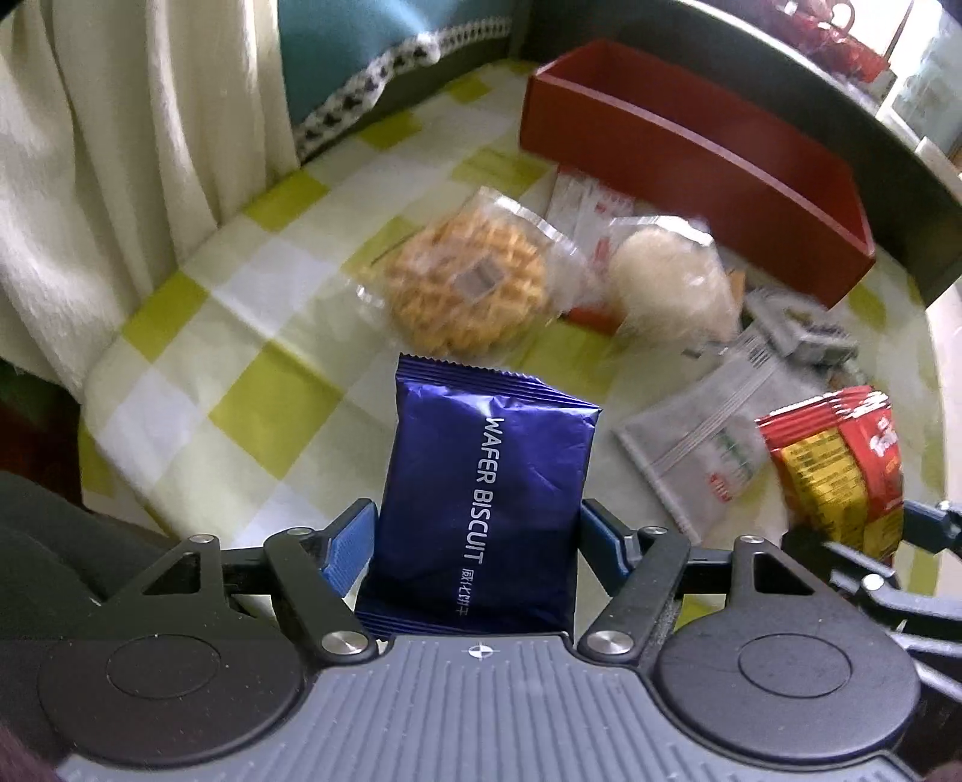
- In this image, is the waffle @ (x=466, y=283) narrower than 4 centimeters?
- no
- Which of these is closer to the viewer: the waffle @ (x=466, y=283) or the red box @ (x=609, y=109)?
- The waffle is the nearer one.
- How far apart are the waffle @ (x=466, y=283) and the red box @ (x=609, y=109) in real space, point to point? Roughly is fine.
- Best guess: 0.18 meters.
